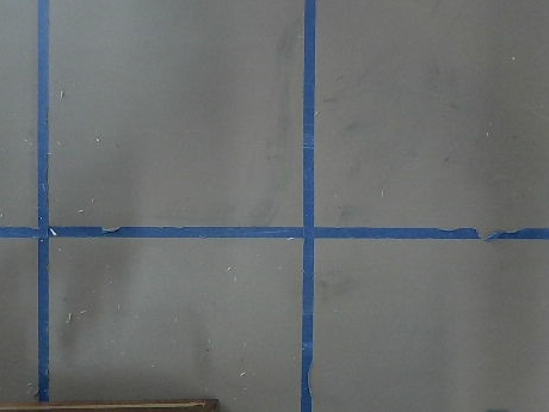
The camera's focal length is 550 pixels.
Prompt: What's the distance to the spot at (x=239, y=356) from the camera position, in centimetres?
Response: The depth is 50.7 cm.

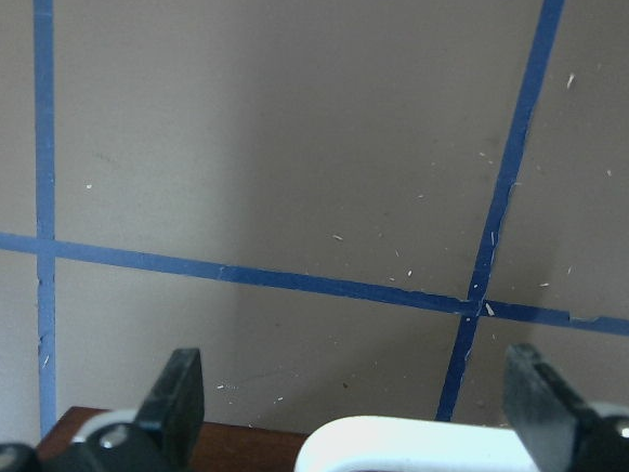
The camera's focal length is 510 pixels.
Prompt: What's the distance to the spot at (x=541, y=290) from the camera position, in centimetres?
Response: The depth is 27.6 cm.

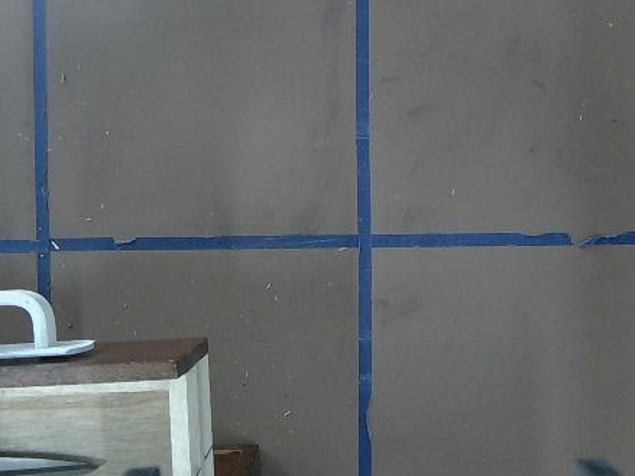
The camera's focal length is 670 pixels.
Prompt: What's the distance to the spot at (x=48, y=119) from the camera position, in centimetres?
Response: The depth is 50.7 cm.

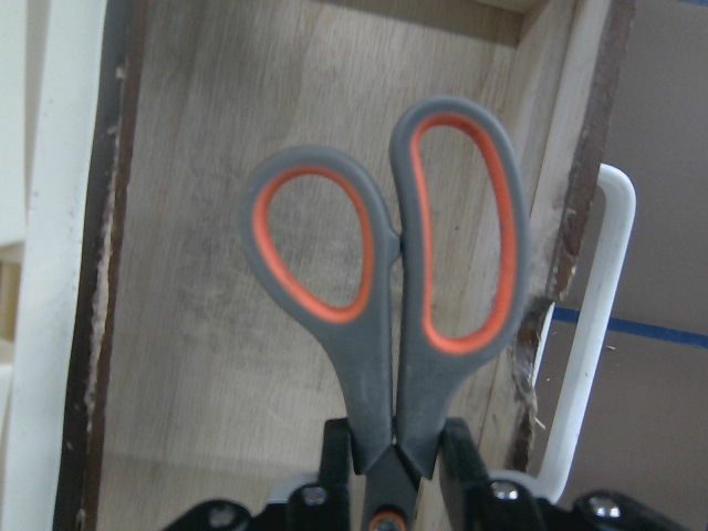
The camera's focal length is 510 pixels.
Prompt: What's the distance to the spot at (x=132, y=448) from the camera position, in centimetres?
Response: The depth is 26.1 cm.

